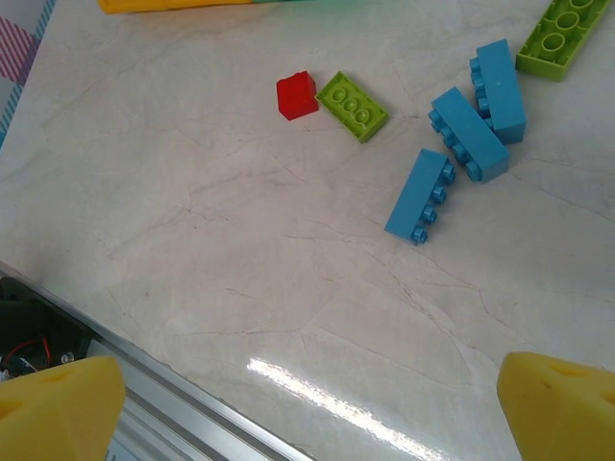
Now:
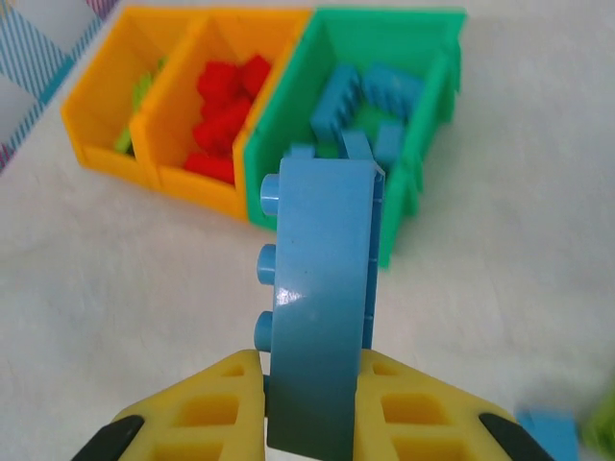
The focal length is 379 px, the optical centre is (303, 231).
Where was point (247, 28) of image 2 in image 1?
out of view
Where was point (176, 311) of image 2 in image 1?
[202, 98]
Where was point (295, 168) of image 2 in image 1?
moved
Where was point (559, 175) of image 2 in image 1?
out of view
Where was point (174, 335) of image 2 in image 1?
[203, 115]
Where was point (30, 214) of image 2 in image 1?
[68, 75]
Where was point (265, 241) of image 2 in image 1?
[266, 23]
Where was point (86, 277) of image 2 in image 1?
[125, 102]
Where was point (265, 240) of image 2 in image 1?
[266, 23]
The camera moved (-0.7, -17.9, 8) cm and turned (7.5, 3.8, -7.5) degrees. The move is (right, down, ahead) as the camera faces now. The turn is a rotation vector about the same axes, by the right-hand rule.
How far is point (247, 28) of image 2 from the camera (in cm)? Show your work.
In image 1: out of view, so can't triangulate
Estimated depth: about 34.9 cm
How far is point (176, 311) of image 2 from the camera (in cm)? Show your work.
In image 1: (202, 98)
Lens distortion: small
Corrected for the turn = (202, 98) rotated by (-7.5, -3.8, 7.5) degrees = (194, 136)
Disparity in y = 136 - 311 = -175 px
Pixels from centre = 136 - 231 = -95 px
Depth = (focal length * move down - pixels from centre * move ahead) / disparity = (379 * (-17.9) - (-95) * 8) / (-175) = (-6784.1 - (-760)) / (-175) = -6024.1 / (-175) = 34.4 cm
